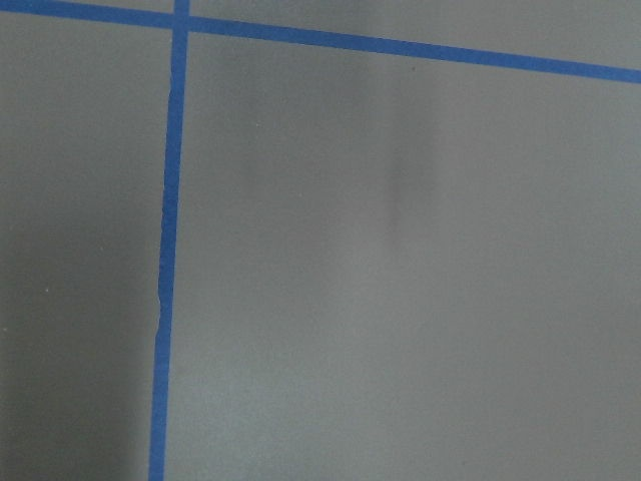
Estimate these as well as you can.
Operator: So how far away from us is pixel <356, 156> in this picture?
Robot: 32.8 cm
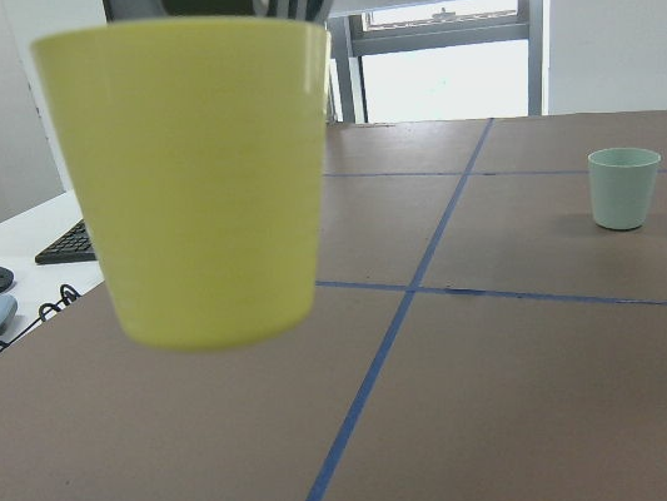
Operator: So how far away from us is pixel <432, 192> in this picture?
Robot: 90.3 cm
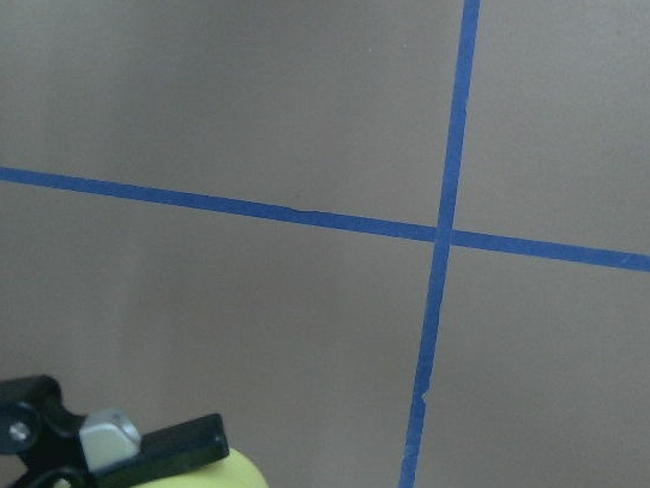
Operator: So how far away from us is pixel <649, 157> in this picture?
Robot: 33.7 cm
